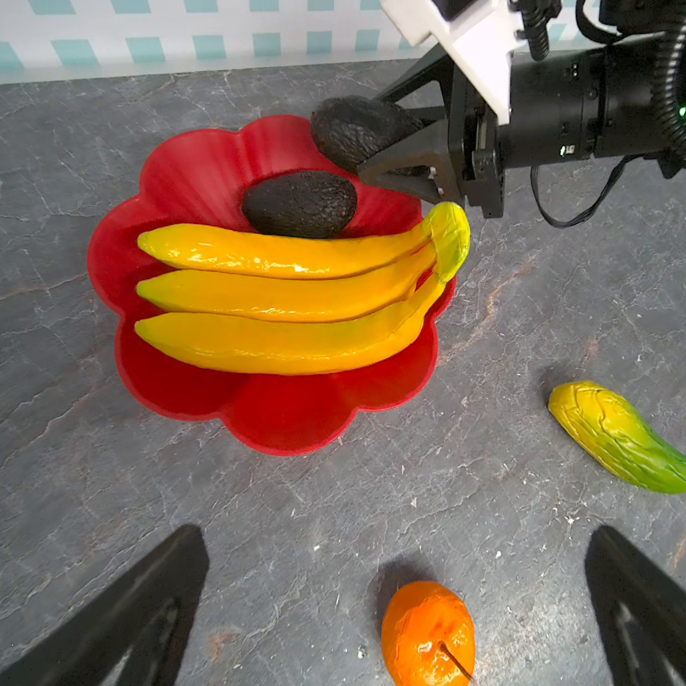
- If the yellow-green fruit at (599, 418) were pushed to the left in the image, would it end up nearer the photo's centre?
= yes
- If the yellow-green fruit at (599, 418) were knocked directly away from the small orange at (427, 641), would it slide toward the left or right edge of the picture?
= right
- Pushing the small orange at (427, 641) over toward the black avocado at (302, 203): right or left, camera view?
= left
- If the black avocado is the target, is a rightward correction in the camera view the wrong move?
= yes
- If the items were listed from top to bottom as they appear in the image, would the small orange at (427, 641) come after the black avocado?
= yes
